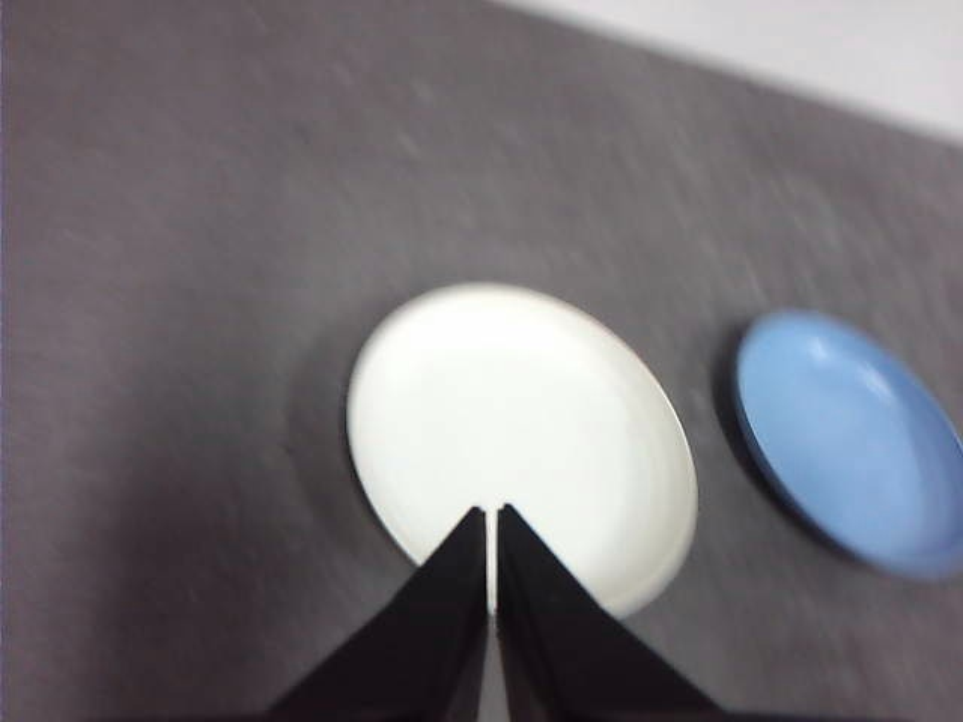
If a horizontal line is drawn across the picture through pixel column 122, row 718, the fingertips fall above it.
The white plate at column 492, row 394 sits 28 cm from the gripper's fingertips.
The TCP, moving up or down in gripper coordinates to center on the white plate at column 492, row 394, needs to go 9 cm down.
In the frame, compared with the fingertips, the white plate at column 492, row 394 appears higher.
